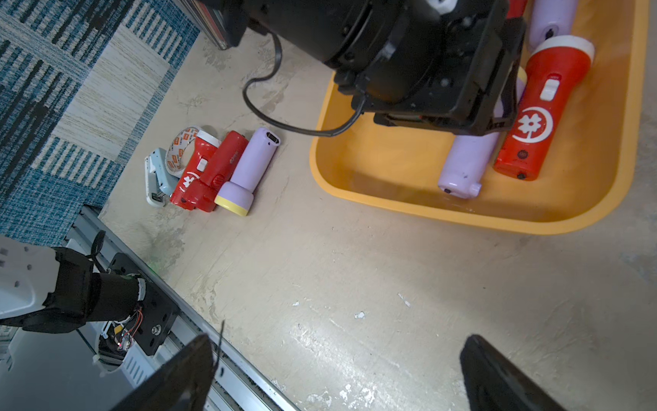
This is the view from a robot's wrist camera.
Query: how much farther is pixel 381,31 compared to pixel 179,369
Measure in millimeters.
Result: approximately 57 millimeters
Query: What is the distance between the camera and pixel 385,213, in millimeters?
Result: approximately 297 millimeters
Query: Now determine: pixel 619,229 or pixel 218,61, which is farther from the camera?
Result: pixel 218,61
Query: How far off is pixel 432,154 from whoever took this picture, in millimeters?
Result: approximately 291 millimeters
